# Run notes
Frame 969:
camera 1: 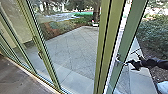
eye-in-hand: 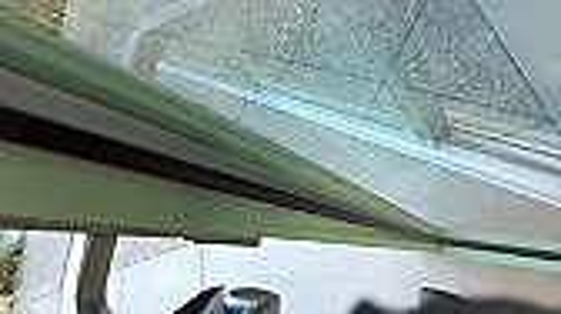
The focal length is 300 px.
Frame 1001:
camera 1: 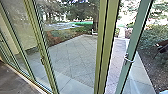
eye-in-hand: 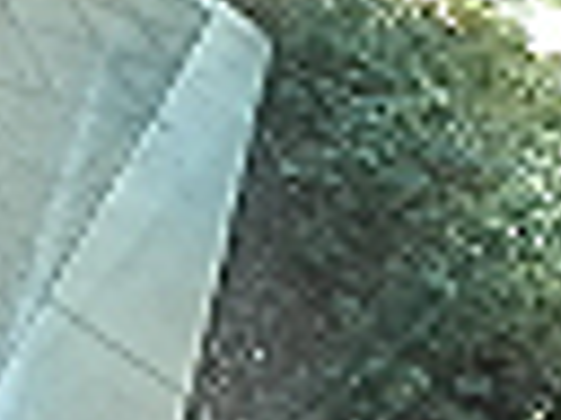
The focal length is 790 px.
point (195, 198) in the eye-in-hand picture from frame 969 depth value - 19 centimetres.
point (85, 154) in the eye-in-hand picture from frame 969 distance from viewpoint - 13 centimetres.
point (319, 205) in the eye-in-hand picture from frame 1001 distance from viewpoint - 48 centimetres.
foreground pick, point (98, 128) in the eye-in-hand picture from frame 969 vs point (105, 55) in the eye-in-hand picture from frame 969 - Point (98, 128) in the eye-in-hand picture from frame 969.
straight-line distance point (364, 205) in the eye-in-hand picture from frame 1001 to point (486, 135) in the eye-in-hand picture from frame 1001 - 8 centimetres.
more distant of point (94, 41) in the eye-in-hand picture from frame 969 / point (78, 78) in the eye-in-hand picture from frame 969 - Point (94, 41) in the eye-in-hand picture from frame 969.
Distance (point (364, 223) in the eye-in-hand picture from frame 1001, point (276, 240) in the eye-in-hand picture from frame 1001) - 6 centimetres.
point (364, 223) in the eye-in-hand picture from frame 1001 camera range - 48 centimetres.
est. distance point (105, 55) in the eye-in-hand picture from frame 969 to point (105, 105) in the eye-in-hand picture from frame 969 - 4 centimetres.
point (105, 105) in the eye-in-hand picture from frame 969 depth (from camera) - 14 centimetres.
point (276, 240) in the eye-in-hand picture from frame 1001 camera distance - 51 centimetres.
